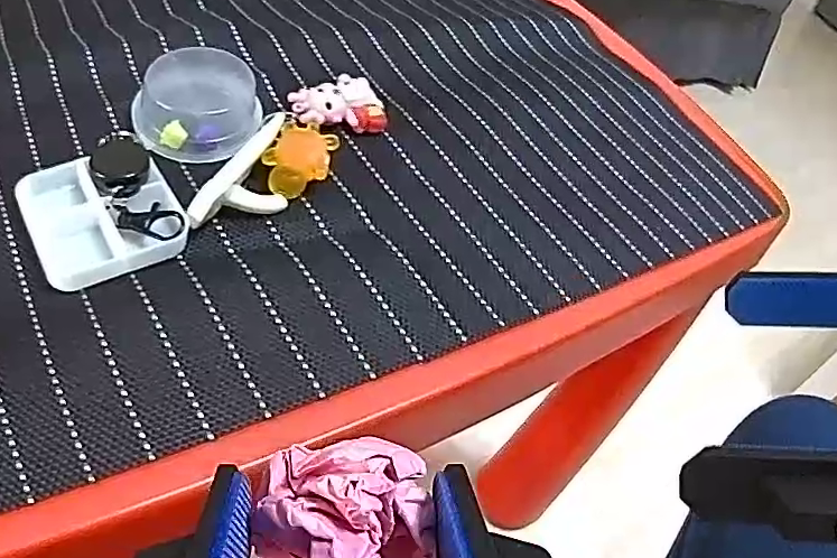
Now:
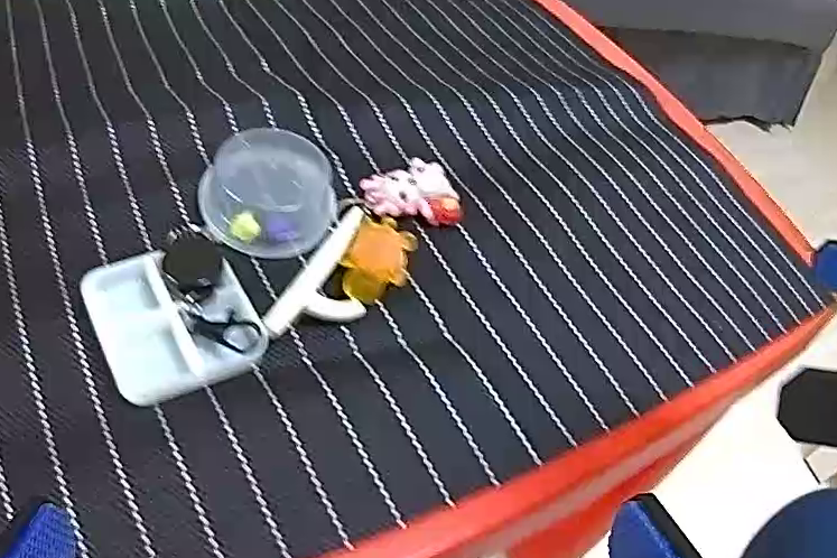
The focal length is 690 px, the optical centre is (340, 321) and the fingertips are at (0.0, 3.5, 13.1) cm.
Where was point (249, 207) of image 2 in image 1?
[177, 114]
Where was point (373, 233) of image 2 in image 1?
[297, 135]
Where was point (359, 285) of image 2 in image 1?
[282, 181]
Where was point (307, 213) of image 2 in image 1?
[232, 119]
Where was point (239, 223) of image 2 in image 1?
[167, 131]
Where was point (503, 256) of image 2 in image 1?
[432, 161]
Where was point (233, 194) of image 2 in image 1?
[162, 104]
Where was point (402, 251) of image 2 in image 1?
[326, 150]
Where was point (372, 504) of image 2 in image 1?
[292, 377]
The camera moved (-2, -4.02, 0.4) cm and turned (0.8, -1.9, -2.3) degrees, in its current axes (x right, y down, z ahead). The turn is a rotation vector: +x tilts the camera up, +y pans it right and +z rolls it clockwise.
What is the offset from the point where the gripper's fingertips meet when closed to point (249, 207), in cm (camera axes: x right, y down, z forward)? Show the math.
Same point in image 1: (177, 114)
Lens distortion: too large to triangulate
Depth ≈ 27.9 cm
Right of the camera = (x − centre x) × depth / focal length = (249 − 340) × 27.9 / 690 = -3.7 cm
Down from the camera = (y − centre y) × depth / focal length = (207 − 321) × 27.9 / 690 = -4.6 cm
Offset = (right, down, depth) − fingertips = (-3.7, -4.6, 27.9) − (0.0, 3.5, 13.1) = (-3.7, -8.1, 14.8) cm
Would closing now pinch that exact spot? no
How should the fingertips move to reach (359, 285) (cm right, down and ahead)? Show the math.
Same point in image 1: (282, 181)
Lens distortion: small
Without the rotation = (282, 181) rotated by (-0.8, 1.9, 2.3) degrees = (311, 190)
Disparity in y = 190 − 285 = -95 px
Pixels from centre = 190 − 321 = -131 px
Depth = (focal length × move down − pixels from centre × move ahead) / disparity = (690 × (-4.02) − (-131) × 0.4) / (-95) = (-2773.8 − (-52.4)) / (-95) = -2721.4 / (-95) = 28.6 cm
Right of the camera = (x − centre x) × depth / focal length = (359 − 340) × 28.6 / 690 = 0.8 cm
Down from the camera = (y − centre y) × depth / focal length = (285 − 321) × 28.6 / 690 = -1.5 cm
Offset = (right, down, depth) − fingertips = (0.8, -1.5, 28.6) − (0.0, 3.5, 13.1) = (0.8, -5.0, 15.5) cm
Would closing now pinch that exact spot? no
